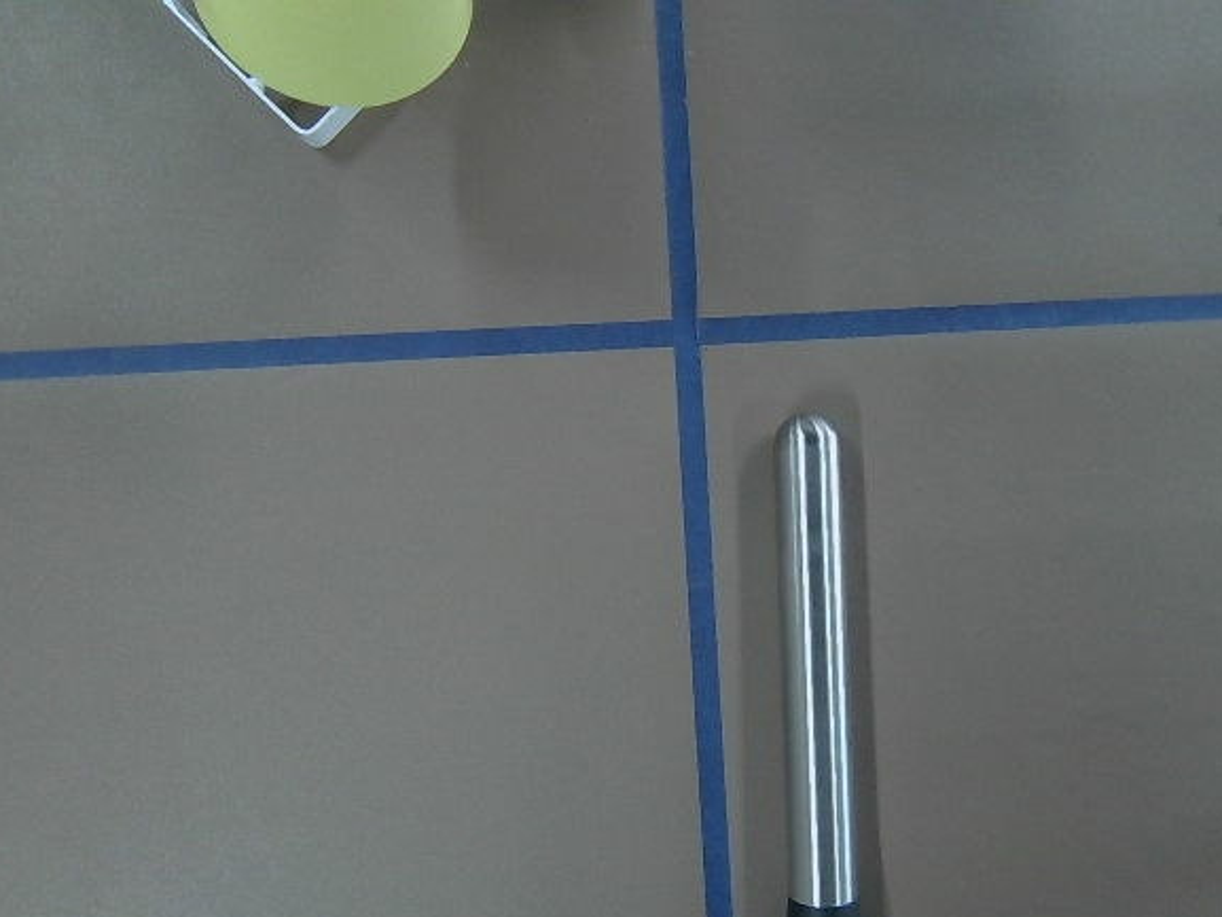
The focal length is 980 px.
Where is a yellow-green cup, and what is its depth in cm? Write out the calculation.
Position in the image: (320, 51)
Opposite edges: (225, 52), (458, 52)
Size in the image = 458 - 225 = 233 px
Actual size ≈ 6.2 cm
Depth = focal length × actual size / size in the image = 980 × 6.2 / 233 = 26.1 cm
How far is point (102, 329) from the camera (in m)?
0.352
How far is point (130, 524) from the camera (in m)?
0.355
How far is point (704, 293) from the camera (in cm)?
36.3
